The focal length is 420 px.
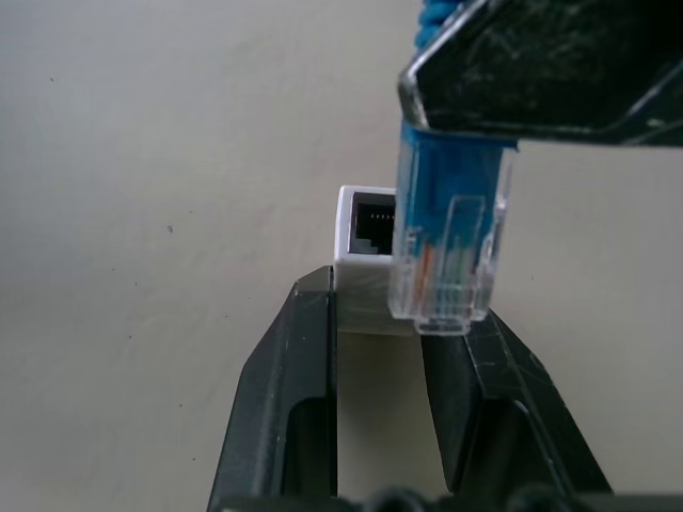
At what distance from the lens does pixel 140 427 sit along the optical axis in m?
0.095

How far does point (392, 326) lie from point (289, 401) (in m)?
0.039

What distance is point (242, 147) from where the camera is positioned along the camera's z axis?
0.125 meters

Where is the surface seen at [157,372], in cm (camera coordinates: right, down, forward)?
(-4.4, 2.8, 10.0)

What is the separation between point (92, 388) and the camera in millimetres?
97

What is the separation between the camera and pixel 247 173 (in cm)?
12.1

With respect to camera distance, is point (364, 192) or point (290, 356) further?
point (364, 192)

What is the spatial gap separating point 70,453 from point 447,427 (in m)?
0.082

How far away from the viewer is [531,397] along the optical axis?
6.2 cm

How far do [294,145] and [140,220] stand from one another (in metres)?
0.048

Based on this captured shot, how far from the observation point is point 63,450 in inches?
3.64

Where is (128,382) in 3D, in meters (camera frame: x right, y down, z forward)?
(-0.050, 0.030, 0.098)

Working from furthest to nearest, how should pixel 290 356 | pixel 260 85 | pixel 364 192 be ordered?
pixel 260 85 → pixel 364 192 → pixel 290 356

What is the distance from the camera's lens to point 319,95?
0.137m

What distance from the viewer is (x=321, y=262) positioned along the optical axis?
0.367 feet

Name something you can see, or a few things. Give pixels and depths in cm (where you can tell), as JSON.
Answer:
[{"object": "blue cable", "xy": [448, 236]}, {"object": "white coupler", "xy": [363, 228], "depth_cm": 8.7}]

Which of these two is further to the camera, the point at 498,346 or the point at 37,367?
the point at 37,367

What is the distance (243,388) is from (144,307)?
5.4 cm
